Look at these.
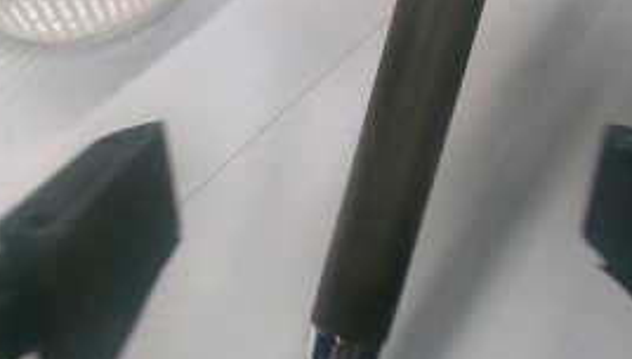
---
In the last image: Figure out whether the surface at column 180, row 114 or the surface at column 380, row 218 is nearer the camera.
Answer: the surface at column 380, row 218
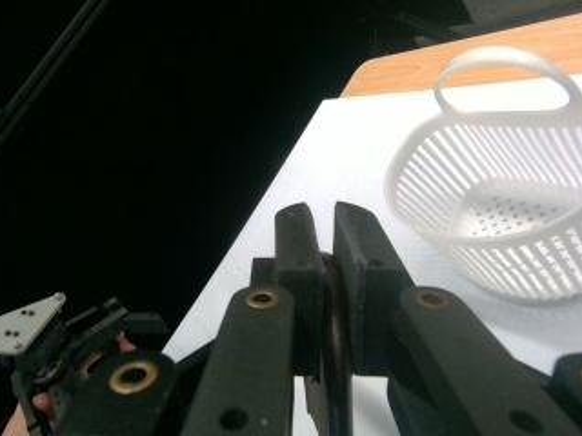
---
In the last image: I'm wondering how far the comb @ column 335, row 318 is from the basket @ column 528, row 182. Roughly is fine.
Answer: 11 inches
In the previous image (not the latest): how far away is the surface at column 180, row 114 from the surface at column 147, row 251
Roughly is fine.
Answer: 7 inches
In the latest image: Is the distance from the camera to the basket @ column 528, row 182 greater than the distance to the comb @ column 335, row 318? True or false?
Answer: true
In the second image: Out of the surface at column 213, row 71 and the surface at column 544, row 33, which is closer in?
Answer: the surface at column 544, row 33
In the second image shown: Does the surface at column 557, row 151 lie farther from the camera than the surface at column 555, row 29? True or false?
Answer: false
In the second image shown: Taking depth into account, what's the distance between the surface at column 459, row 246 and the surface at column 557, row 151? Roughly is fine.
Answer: 4 inches
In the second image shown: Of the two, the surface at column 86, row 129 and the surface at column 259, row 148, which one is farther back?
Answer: the surface at column 259, row 148
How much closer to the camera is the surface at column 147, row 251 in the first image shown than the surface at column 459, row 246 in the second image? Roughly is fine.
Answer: 6 inches
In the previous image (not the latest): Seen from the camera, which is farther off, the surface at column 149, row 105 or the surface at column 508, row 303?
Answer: the surface at column 149, row 105
